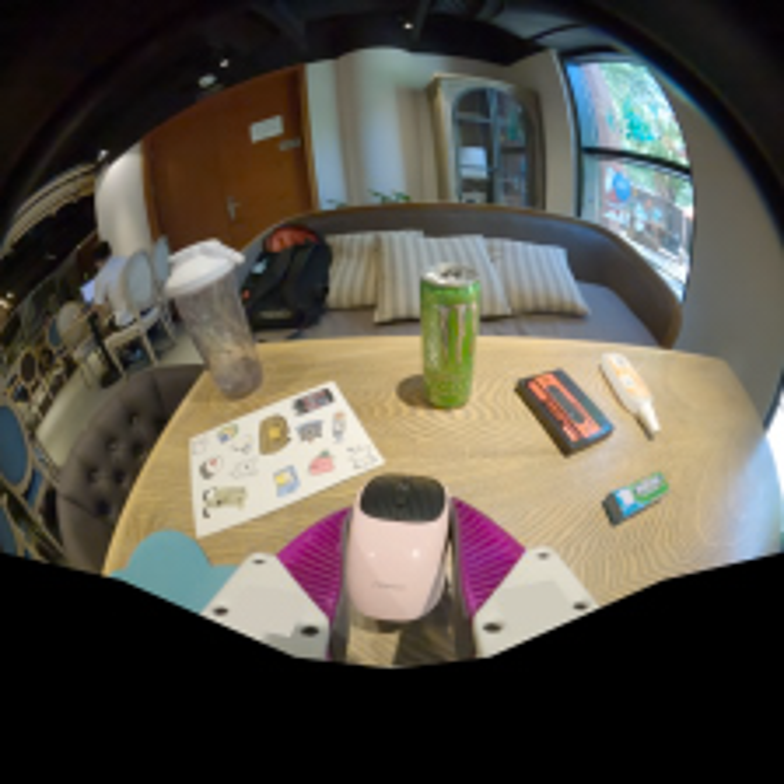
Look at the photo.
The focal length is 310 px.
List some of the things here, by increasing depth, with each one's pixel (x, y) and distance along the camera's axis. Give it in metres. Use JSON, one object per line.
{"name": "teal mat", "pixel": [169, 565], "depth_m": 0.204}
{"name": "green beverage can", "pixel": [449, 295], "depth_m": 0.261}
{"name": "clear plastic cup", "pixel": [201, 288], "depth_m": 0.283}
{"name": "sticker sheet", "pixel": [281, 453], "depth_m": 0.318}
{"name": "white glue bottle", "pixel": [617, 369], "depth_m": 0.348}
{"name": "gray sofa", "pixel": [628, 302], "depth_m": 0.966}
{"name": "striped pillow", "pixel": [537, 278], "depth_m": 0.968}
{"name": "striped pillow", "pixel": [404, 260], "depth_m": 1.038}
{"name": "black backpack", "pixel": [288, 285], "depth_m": 1.052}
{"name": "striped pillow", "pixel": [355, 257], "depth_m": 1.173}

